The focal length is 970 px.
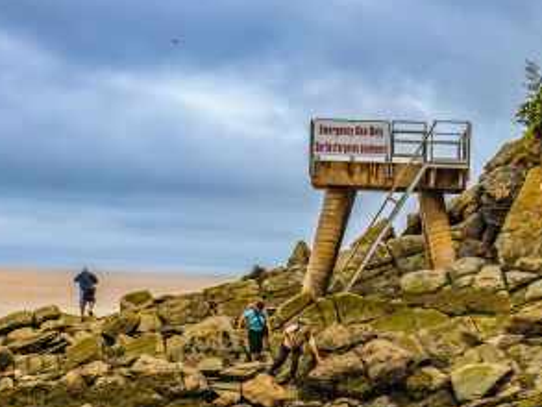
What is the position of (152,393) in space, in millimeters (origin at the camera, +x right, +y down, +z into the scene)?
(-2627, 4209, 21905)

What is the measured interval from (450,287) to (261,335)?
5383 mm

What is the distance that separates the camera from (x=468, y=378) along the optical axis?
2014 cm

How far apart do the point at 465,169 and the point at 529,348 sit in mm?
9658

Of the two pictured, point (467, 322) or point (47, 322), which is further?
point (47, 322)

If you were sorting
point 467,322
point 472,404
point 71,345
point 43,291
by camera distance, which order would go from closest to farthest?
1. point 472,404
2. point 467,322
3. point 71,345
4. point 43,291

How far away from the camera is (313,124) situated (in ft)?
98.2

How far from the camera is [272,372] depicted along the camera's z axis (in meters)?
23.2

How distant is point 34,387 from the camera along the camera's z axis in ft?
76.4

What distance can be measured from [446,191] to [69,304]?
41.0 metres

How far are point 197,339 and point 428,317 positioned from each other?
6220mm

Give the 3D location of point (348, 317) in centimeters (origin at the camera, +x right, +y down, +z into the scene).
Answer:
(198, 288, 2470)

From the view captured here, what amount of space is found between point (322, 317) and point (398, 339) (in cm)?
311

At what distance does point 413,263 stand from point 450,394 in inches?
478

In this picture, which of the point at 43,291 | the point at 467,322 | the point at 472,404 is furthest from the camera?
the point at 43,291

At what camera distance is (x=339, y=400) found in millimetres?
21221

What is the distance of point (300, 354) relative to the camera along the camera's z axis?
23023mm

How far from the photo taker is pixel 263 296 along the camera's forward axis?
32.3 metres

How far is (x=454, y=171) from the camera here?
29925 mm

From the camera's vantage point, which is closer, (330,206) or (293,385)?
(293,385)

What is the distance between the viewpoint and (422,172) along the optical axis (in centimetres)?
2932

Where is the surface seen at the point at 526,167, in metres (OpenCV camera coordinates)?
(7.88, -1.11, 29.56)

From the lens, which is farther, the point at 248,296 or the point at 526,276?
the point at 248,296
